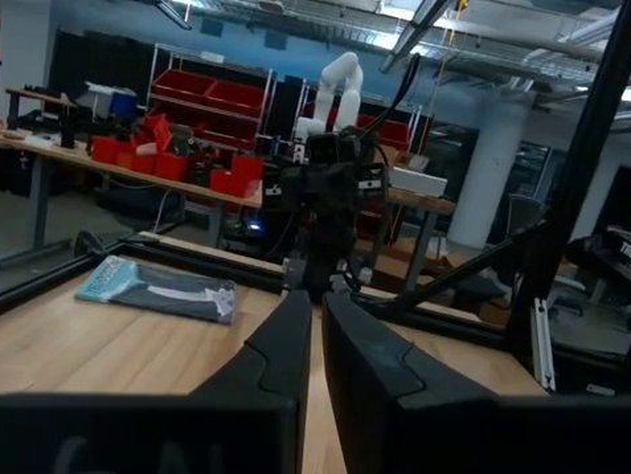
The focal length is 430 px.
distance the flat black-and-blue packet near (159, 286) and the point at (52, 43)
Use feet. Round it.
around 18 ft

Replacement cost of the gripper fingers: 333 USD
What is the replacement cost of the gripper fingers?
333 USD

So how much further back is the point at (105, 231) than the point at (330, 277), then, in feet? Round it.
around 9 ft

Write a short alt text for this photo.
A black gripper points across a work surface in a workshop, with robotic equipment and storage shelves behind it.

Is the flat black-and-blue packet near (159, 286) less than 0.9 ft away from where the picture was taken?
no

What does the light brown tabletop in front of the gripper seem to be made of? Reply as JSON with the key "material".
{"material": "wood"}

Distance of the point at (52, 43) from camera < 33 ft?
yes

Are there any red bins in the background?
Yes, there are several.

